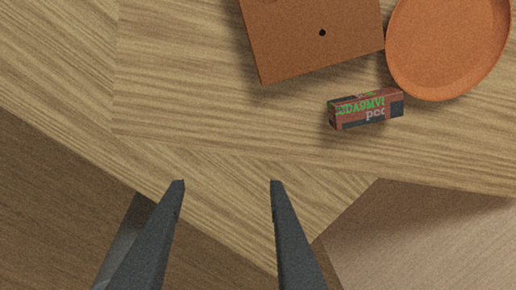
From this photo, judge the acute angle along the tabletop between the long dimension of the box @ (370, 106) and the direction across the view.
11 degrees
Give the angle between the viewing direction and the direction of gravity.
22 degrees
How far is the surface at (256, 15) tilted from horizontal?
0 degrees
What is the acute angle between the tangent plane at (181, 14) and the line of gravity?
90 degrees
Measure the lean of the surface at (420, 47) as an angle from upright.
90 degrees
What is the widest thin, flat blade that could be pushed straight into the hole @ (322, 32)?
8 mm
